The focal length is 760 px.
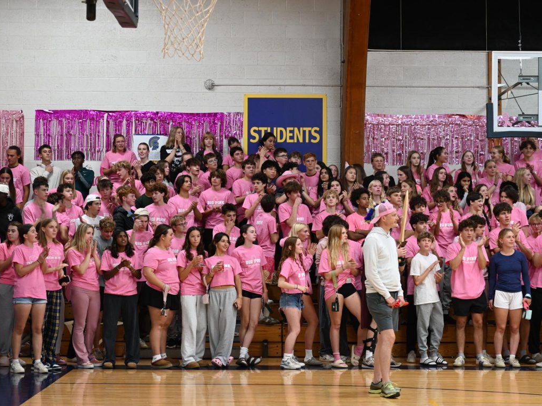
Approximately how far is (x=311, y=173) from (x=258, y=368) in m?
4.16

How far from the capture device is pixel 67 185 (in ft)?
34.5

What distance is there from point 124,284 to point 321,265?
236 centimetres

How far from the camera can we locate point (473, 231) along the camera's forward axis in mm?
9560

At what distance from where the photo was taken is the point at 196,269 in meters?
9.20

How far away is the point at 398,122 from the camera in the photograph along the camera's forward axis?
580 inches

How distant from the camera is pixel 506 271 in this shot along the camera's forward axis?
9312 millimetres

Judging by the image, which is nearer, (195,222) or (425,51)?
(195,222)

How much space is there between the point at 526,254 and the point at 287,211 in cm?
321

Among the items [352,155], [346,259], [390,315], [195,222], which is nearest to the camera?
[390,315]

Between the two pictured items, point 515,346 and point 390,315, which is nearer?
point 390,315

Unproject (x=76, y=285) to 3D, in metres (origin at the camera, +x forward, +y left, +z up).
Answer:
(9.01, 2.30, -0.98)

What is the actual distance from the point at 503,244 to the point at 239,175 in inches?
184

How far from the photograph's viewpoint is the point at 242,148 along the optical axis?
1349 centimetres

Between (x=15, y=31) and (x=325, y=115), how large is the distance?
241 inches

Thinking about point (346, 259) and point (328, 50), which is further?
point (328, 50)

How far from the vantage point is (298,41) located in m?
14.8

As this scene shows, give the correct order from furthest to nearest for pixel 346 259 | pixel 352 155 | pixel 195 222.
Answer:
pixel 352 155 → pixel 195 222 → pixel 346 259

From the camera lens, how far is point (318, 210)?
1139cm

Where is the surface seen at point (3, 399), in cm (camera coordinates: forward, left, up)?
(680, 238, -176)

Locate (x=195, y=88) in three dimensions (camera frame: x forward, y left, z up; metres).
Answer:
(14.68, 1.46, 2.21)

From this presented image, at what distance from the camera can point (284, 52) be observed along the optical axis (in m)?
14.8

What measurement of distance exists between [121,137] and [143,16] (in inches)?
110
